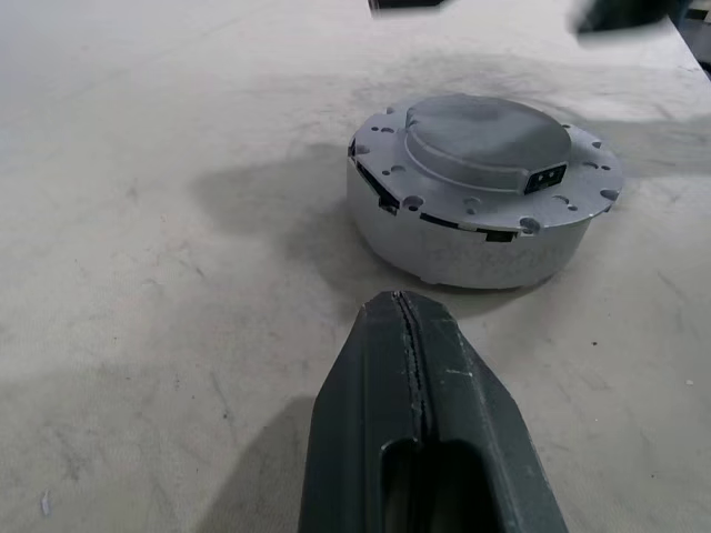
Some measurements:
1. How far from the camera would you say the point at (393, 68) is?
About 11.7 inches.
2. What's the distance from my viewpoint to the point at (339, 112)?
About 9.5 inches.
3. Is the point at (21, 433) or is the point at (320, 309) the farther one from the camera?
The point at (320, 309).
4. From the camera's point of view, is the point at (689, 157) or the point at (693, 251) farther away?
The point at (689, 157).
5. Is the point at (534, 103) in excess of 4.3 inches from the lens? Write 1 for yes and 0 for no.
1
6. How far is the point at (393, 68) located from the point at (534, 103)?
About 3.8 inches.
